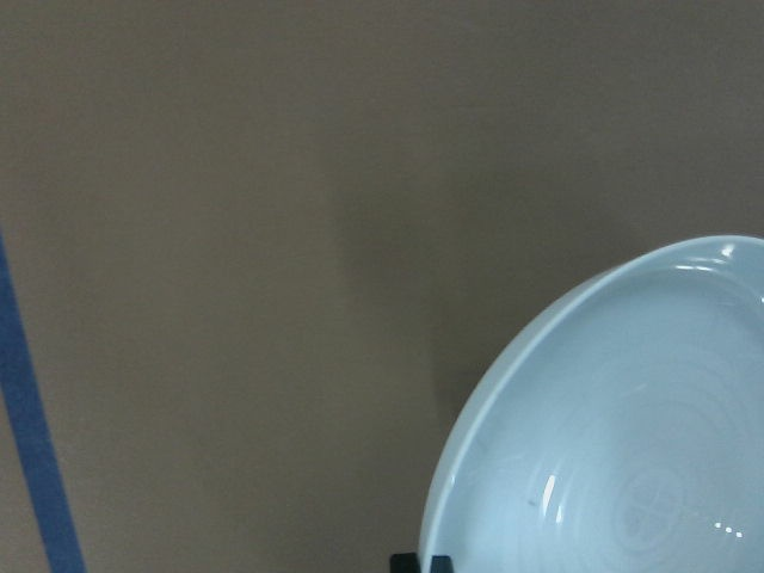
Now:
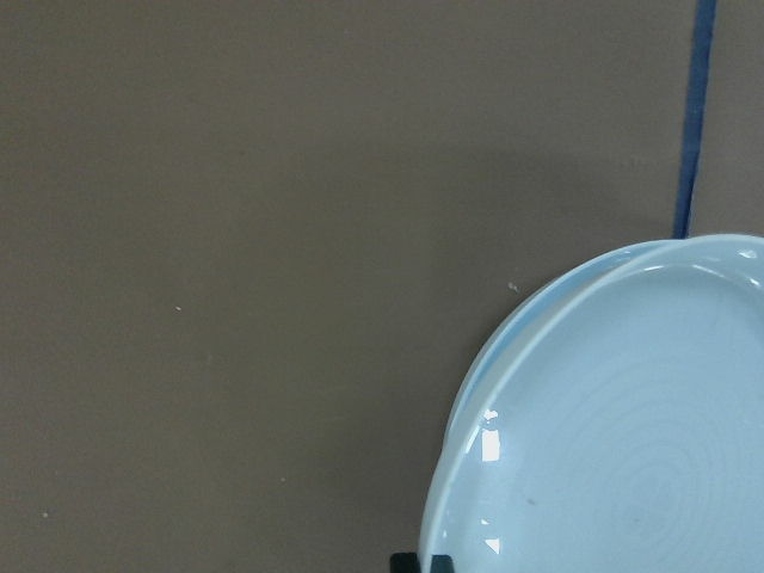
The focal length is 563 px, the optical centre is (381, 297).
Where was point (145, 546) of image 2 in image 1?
hidden
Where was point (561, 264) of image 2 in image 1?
out of view
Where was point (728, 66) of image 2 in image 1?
out of view
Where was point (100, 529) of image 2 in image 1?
hidden
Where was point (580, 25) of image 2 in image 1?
out of view
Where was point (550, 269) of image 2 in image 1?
out of view
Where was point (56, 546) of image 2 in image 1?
hidden
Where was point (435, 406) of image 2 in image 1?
out of view
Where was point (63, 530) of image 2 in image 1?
hidden
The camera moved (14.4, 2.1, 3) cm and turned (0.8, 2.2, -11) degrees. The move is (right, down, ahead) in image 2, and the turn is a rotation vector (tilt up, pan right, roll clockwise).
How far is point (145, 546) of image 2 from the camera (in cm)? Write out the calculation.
Match in image 1: hidden, so can't triangulate
Depth: about 20.2 cm
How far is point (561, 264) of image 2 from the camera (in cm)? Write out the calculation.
Match in image 1: out of view, so can't triangulate
Depth: about 22.9 cm
